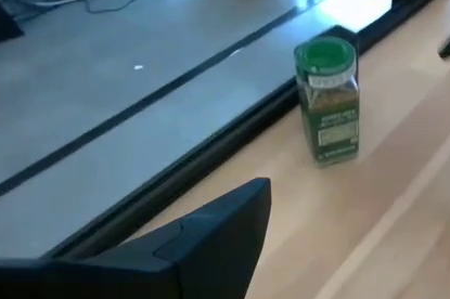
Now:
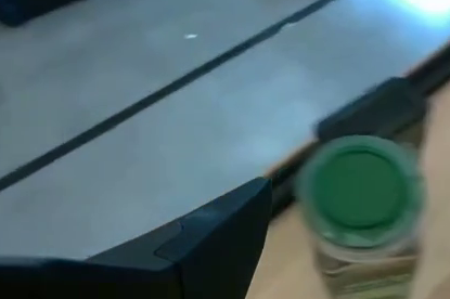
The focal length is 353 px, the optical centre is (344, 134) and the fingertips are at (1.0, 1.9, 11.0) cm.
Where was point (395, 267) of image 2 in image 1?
[345, 101]
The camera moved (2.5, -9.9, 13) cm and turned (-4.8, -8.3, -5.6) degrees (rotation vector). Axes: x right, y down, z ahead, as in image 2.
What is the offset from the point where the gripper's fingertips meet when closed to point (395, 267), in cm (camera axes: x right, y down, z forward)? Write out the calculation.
Match in image 1: (345, 101)
Lens distortion: small
Corrected for the turn = (345, 101) rotated by (4.8, 8.3, 5.6) degrees = (402, 73)
Parallax in y = 73 − 267 = -194 px
Pixels from centre = 73 − 134 = -61 px
Depth = (focal length × move down − pixels from centre × move ahead) ÷ parallax = (353 × (-9.9) − (-61) × 13) ÷ (-194) = (-3494.7 − (-793)) ÷ (-194) = -2701.7 ÷ (-194) = 13.9 cm
Right of the camera = (x − centre x) × depth ÷ focal length = (395 − 344) × 13.9 ÷ 353 = 2.0 cm
Down from the camera = (y − centre y) × depth ÷ focal length = (267 − 134) × 13.9 ÷ 353 = 5.2 cm
From the fingertips = (right, down, depth) − fingertips = (2.0, 5.2, 13.9) − (1.0, 1.9, 11.0) = (1.0, 3.3, 2.9) cm
Between the fingers? no
